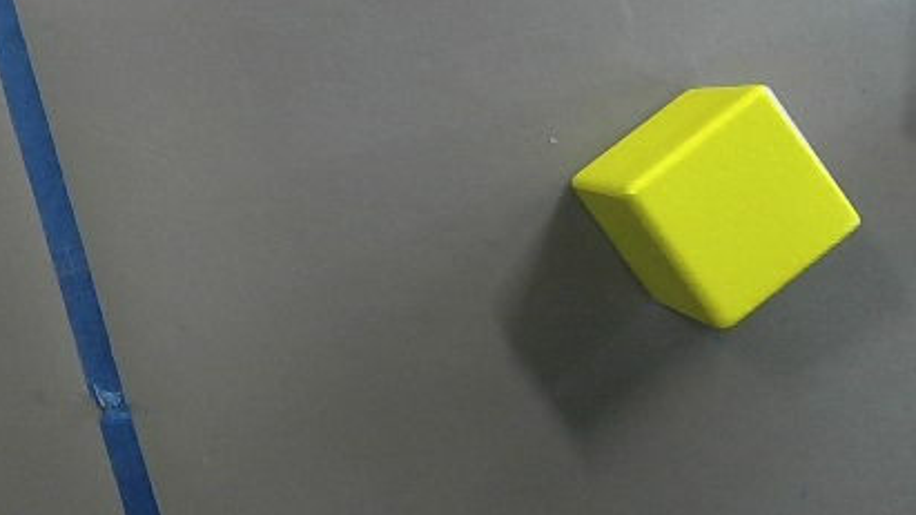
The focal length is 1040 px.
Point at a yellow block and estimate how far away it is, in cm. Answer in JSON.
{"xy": [714, 199], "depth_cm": 27.9}
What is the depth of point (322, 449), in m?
0.319
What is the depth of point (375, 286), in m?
0.319
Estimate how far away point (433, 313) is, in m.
0.321
